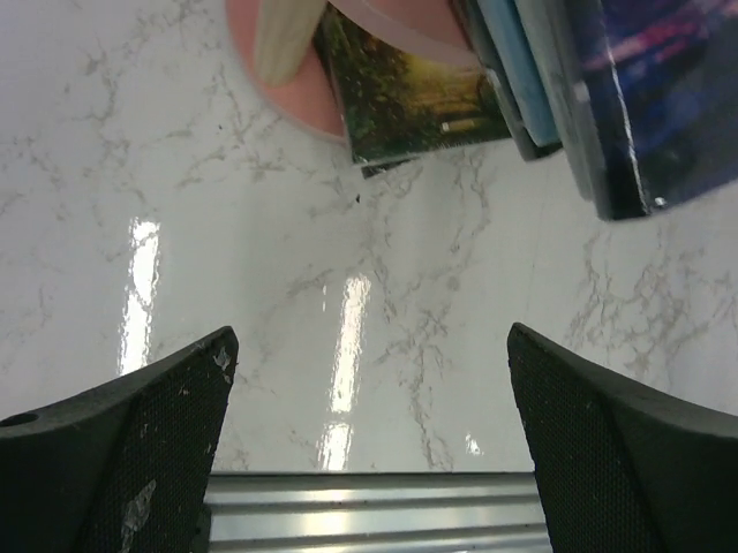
Which one's further back, pixel x=698, y=293 or pixel x=253, y=409?
Answer: pixel x=698, y=293
Along the viewing direction, how far away is pixel x=58, y=309 (centimeters)? Number only.
Answer: 30.3
Which would the camera see as farther away: pixel x=120, y=381 or pixel x=364, y=234?
Answer: pixel x=364, y=234
Between pixel x=548, y=437 and pixel x=120, y=381, how far is it (centimeters)? Number only.
Answer: 10.3
Depth of pixel x=358, y=342 from the viewer (centimeters)? Number only.
Answer: 36.9
What depth would a depth sensor at the camera report for pixel x=548, y=437 (centimeters)? Number only.
Answer: 11.4
